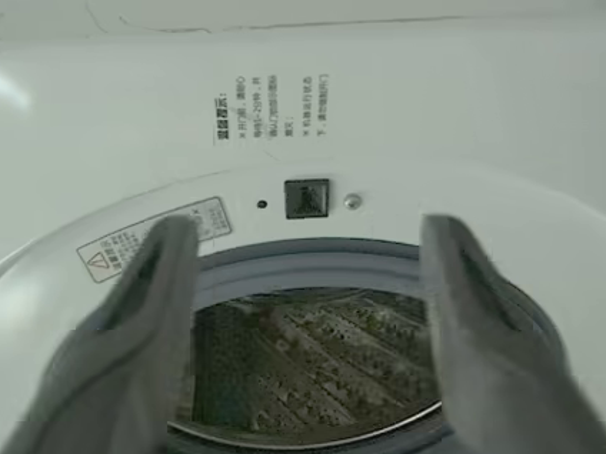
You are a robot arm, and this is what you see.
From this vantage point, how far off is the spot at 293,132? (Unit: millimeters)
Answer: Close to 299mm.
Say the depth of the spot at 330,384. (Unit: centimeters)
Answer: Somewhere near 84.6cm.
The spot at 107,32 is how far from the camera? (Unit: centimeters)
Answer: Approximately 27.1cm.
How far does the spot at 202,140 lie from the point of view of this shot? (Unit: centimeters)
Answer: That's 29.9cm.
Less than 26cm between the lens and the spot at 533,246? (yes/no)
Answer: no
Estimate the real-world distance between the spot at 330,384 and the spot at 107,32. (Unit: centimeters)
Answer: Best guess: 64.2cm.
